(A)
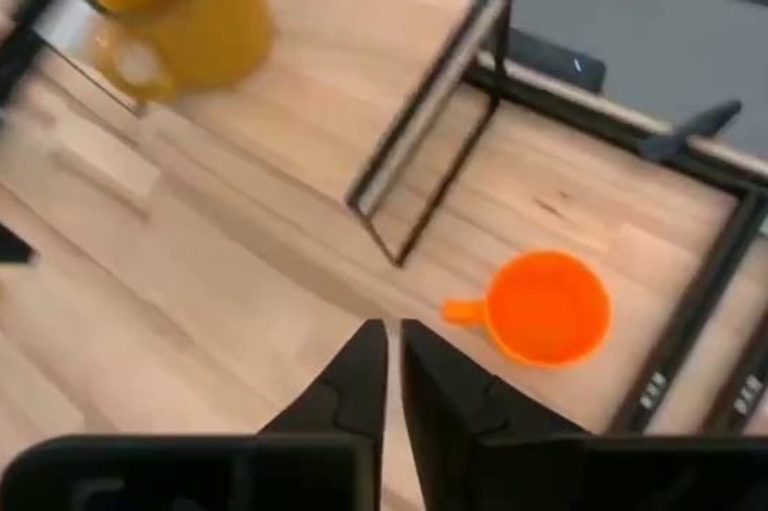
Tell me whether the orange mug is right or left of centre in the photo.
right
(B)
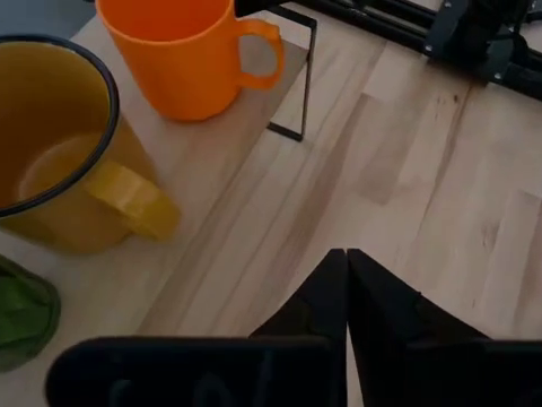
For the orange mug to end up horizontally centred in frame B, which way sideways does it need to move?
right
